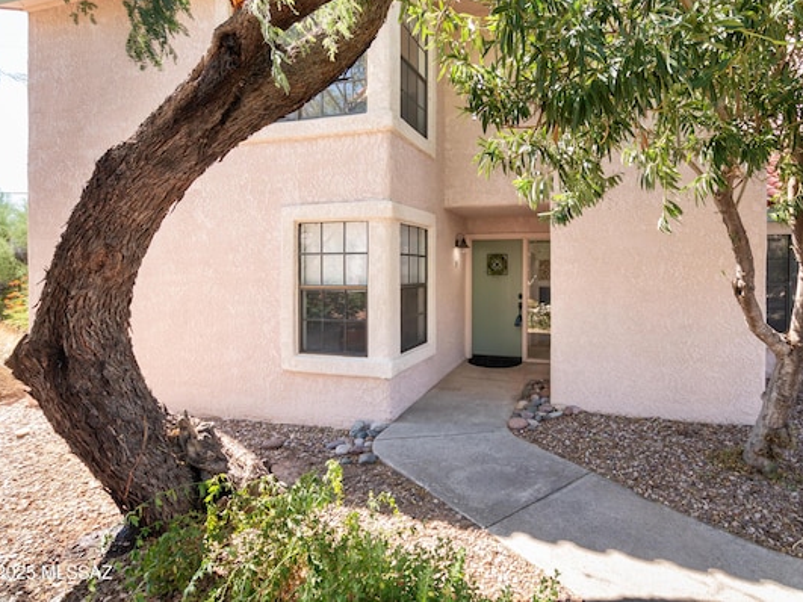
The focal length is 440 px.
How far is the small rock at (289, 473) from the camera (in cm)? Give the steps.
Endpoints: (270, 469), (307, 469)
Actual span ≈ 39.0 cm
Span in pixels = 307 - 270 = 37 px
Distance from the camera = focal length × actual span / span in pixels = 440 × 39.0 / 37 = 463.8 cm
